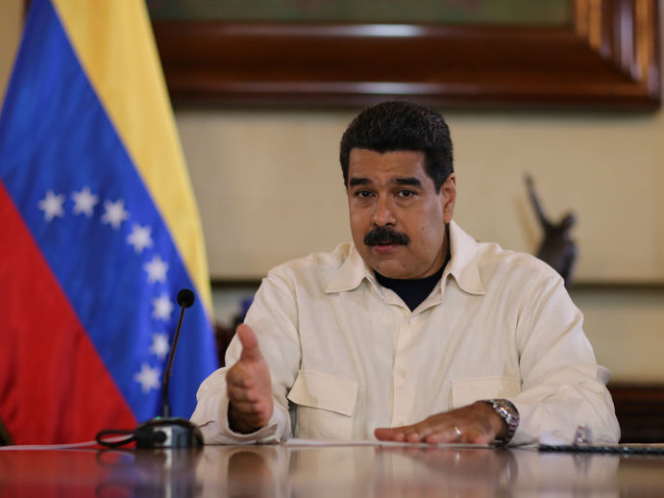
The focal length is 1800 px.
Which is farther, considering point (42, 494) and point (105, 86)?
point (105, 86)

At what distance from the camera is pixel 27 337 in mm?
5747

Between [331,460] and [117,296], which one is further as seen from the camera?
[117,296]

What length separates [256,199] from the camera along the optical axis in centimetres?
682

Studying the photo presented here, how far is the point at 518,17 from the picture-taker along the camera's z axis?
6.85 m

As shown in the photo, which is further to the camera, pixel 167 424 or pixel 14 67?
pixel 14 67

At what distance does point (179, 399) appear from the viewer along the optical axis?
5911 millimetres

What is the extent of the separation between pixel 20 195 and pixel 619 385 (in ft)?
7.09

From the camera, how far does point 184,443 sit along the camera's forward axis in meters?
3.41

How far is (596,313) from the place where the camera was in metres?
6.82

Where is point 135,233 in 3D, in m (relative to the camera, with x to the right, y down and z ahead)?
(-0.65, -0.05, 5.95)

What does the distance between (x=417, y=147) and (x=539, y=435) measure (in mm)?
1126

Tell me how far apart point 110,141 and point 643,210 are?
6.93ft

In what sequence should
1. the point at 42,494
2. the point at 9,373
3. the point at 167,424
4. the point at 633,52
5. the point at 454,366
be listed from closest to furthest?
1. the point at 42,494
2. the point at 167,424
3. the point at 454,366
4. the point at 9,373
5. the point at 633,52

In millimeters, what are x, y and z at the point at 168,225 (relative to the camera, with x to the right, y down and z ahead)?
(-553, -80, 6083)

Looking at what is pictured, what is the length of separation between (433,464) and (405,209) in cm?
208

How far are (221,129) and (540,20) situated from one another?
1.28 metres

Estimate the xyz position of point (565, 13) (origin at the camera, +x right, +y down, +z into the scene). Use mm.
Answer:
(889, -894, 6829)

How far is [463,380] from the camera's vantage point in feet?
14.9

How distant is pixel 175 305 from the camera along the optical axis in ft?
19.5

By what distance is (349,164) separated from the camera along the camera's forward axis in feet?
15.9

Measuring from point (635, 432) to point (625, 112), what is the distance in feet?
4.55

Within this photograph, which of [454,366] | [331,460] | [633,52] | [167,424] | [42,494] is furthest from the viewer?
[633,52]
